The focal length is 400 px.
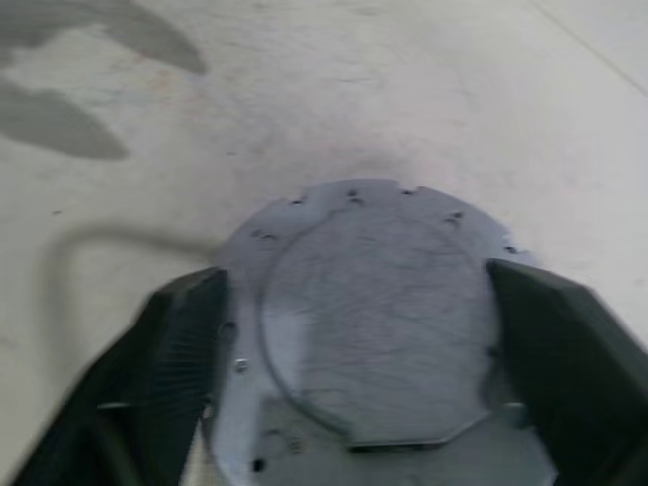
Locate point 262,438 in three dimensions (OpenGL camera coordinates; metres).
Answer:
(-0.012, -0.040, -0.080)

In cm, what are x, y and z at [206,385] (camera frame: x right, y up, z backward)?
(-2.4, -3.0, -8.4)

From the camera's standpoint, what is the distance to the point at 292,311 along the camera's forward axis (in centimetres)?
9.3

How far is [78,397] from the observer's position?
2.41 inches

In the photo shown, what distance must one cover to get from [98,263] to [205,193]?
1.70 inches

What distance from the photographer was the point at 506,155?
0.592 feet

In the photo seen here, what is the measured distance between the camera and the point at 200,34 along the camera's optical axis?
0.188 meters

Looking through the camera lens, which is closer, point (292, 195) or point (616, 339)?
point (616, 339)

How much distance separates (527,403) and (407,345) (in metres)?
0.026

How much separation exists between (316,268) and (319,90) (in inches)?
4.46

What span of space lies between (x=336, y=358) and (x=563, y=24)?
10.50 inches

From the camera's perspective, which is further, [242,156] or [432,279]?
[242,156]

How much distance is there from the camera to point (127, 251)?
0.437ft

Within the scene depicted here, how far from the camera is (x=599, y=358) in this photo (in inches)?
2.44

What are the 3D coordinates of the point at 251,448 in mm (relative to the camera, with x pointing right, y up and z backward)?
(-14, -42, -80)

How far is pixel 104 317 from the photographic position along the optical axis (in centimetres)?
12.1

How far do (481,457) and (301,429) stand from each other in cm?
3.5

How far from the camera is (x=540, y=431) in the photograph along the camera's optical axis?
0.076 meters

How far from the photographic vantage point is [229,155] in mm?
158

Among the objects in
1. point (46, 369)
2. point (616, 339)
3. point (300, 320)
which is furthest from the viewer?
point (46, 369)

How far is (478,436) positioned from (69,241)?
133mm

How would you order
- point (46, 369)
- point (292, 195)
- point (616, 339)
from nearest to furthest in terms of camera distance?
point (616, 339)
point (46, 369)
point (292, 195)

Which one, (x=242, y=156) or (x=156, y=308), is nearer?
(x=156, y=308)
